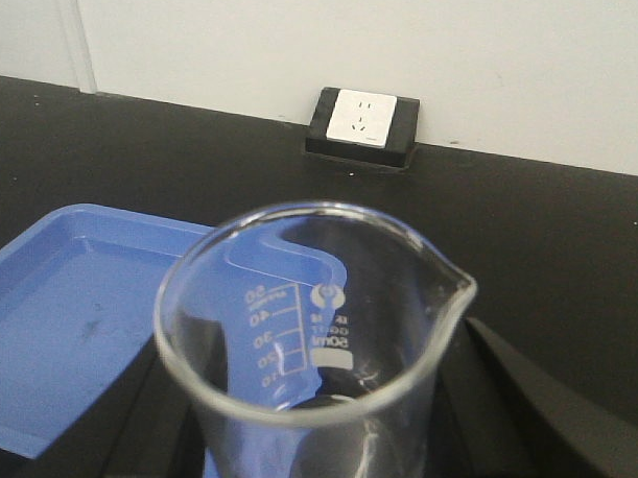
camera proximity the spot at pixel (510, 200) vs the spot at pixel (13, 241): spot at pixel (13, 241)
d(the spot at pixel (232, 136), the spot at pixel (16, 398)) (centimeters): 48.0
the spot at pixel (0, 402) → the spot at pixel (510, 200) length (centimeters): 56.9
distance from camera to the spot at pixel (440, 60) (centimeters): 70.5
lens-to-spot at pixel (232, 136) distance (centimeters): 77.8
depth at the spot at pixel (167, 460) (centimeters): 7.3
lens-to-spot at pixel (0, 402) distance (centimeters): 39.5
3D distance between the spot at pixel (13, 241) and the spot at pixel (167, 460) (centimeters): 51.5
